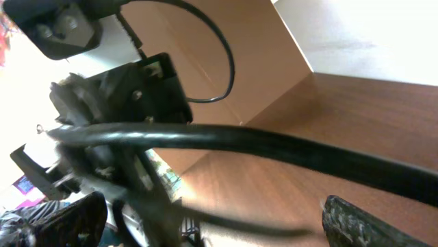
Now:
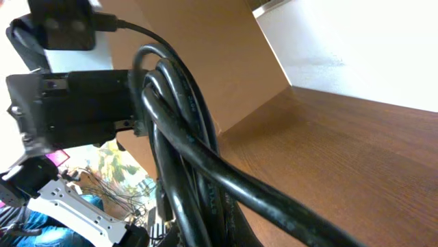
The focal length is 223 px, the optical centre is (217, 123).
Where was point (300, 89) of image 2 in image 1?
[323, 76]
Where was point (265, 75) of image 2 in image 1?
[285, 63]
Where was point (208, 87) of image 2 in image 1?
[227, 79]
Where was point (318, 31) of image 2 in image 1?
[343, 11]
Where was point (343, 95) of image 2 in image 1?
[373, 78]
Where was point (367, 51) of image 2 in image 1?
[401, 28]
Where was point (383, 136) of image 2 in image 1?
[424, 121]
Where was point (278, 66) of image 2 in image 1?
[298, 52]
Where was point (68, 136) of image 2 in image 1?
moved
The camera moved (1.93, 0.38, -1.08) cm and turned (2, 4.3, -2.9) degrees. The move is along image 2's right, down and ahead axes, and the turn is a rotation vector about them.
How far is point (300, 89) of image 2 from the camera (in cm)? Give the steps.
Match in image 1: (323, 76)
Lens distortion: small
Without the rotation = (323, 76) rotated by (-2, -4.3, 2.9) degrees = (305, 90)
Parallax in x = 305 - 300 = 5 px, too small to triangulate
Depth by eye ≈ 101.9 cm
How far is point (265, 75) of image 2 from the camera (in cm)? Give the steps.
Match in image 1: (285, 63)
Lens distortion: small
Without the rotation = (285, 63) rotated by (-2, -4.3, 2.9) degrees = (269, 75)
Parallax in x = 269 - 265 = 4 px, too small to triangulate
Depth by eye ≈ 105.6 cm
